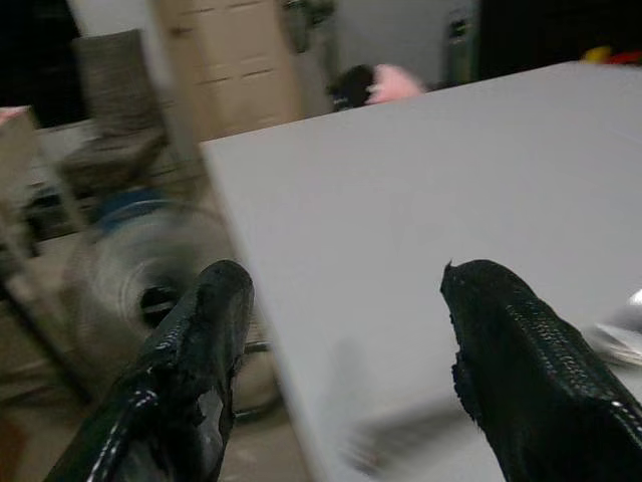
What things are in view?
White table, two black gripper fingers, fan, chair, door, blurry silvery items, pink item.
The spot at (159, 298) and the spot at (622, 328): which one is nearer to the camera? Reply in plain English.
The spot at (622, 328) is closest.
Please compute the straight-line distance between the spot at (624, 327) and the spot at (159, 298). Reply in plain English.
roughly 797 millimeters
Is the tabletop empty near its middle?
Yes, it's bare there.
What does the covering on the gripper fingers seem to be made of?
Shiny black tape or rubbery plastic.
